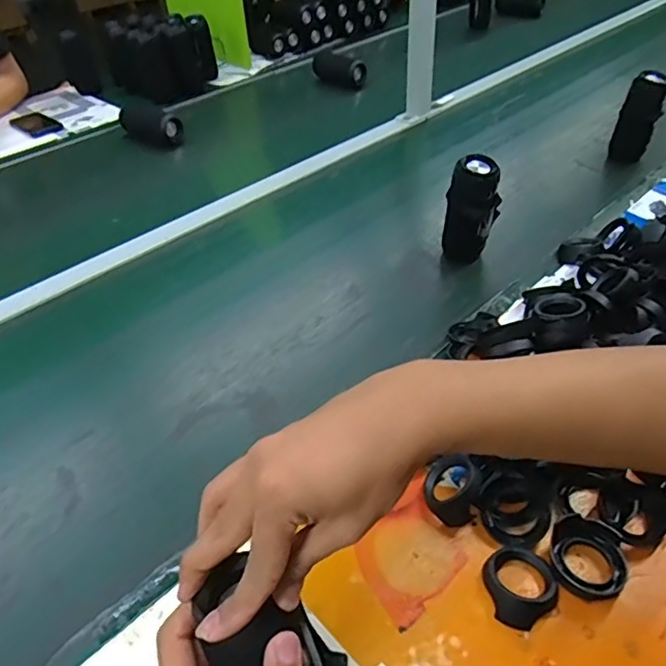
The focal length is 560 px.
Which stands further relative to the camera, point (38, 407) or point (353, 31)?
point (353, 31)

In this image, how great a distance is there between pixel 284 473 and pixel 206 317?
543 mm

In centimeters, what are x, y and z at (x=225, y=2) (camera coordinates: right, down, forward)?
(-29.5, -91.0, 154.7)

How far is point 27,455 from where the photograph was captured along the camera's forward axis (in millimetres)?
642

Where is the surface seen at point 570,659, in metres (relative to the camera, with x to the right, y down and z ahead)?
(0.188, 0.258, 0.444)

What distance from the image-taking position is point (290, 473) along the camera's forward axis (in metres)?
0.298

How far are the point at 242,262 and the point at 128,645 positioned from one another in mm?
596

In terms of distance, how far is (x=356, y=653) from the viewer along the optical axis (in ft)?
1.488

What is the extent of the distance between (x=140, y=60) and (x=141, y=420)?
1104 millimetres

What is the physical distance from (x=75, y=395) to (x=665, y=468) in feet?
2.144

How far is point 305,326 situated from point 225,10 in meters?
1.216

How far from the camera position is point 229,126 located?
4.858 feet

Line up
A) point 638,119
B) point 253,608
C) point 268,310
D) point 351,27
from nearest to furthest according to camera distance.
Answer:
point 253,608 → point 268,310 → point 638,119 → point 351,27

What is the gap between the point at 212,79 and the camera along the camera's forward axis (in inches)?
63.77

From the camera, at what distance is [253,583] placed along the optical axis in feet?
1.035

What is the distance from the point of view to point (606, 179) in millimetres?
1114

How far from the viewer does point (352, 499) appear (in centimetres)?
30.6

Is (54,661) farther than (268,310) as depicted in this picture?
No

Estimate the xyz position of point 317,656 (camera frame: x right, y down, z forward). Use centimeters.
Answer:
(-1.0, 21.4, 37.1)

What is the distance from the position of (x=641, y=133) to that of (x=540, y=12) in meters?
1.266

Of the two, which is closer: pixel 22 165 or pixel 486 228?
pixel 486 228

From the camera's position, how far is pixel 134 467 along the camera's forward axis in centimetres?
61.9

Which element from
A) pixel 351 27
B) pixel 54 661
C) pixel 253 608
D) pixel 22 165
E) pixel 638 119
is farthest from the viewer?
pixel 351 27
